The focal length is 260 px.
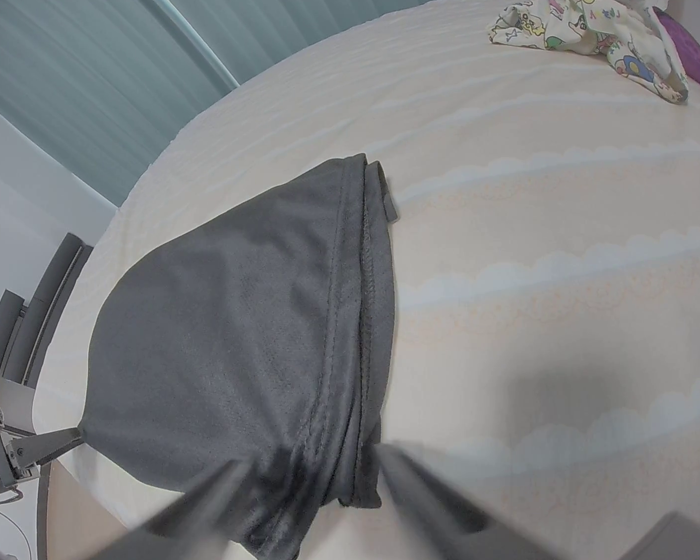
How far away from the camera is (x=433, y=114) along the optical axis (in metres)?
0.212

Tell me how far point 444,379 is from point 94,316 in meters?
0.531

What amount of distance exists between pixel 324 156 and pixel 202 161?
34.6 cm

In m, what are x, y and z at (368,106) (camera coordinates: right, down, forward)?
(0.026, -0.194, 0.268)

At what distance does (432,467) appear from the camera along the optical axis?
82mm

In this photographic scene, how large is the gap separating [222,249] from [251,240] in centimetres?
3.4

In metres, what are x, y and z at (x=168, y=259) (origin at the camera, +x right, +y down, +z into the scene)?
(-0.196, -0.028, 0.241)

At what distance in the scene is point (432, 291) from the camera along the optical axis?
0.125 metres

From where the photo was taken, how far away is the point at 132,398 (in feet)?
0.541

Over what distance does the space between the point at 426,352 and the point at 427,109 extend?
225 mm

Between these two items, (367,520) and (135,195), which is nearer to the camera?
(367,520)

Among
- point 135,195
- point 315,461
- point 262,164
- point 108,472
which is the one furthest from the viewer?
point 135,195

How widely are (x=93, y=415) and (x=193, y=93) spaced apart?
5.821ft

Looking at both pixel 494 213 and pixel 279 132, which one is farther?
pixel 279 132

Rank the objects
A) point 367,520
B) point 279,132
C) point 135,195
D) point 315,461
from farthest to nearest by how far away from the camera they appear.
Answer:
point 135,195 > point 279,132 > point 315,461 > point 367,520

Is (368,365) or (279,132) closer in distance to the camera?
(368,365)

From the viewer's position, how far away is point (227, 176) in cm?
31.8

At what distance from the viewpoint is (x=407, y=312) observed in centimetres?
12.3

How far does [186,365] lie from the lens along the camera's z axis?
160 millimetres

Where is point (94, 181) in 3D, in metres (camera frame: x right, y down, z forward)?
(-2.059, -0.933, 1.469)

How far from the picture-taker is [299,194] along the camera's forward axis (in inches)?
8.21

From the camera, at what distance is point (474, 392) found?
0.093 m
